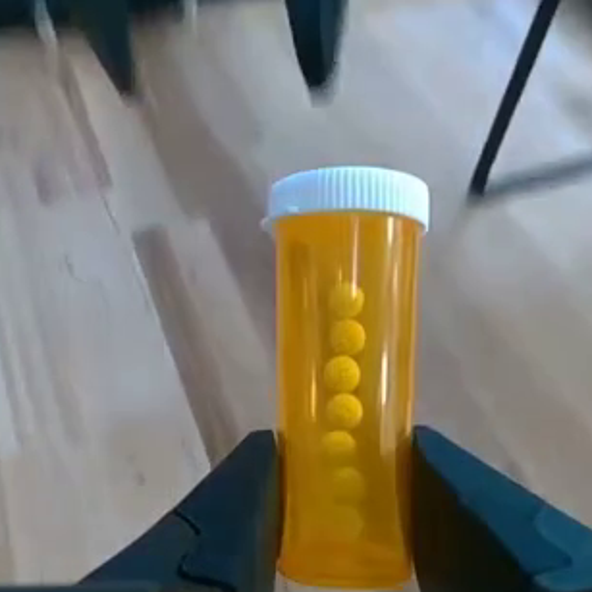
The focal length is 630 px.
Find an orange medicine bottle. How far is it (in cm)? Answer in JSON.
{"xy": [346, 211], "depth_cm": 9.6}
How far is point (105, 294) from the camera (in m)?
0.328
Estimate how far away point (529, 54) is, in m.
0.305
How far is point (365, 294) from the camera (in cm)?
9.7
